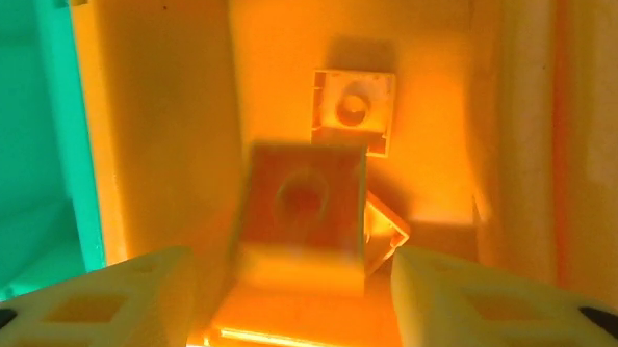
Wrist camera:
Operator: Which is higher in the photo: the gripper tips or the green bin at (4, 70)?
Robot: the green bin at (4, 70)
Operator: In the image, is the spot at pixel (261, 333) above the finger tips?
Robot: no
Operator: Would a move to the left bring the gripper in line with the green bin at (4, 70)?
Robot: yes
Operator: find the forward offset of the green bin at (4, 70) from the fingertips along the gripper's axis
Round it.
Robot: 13 cm
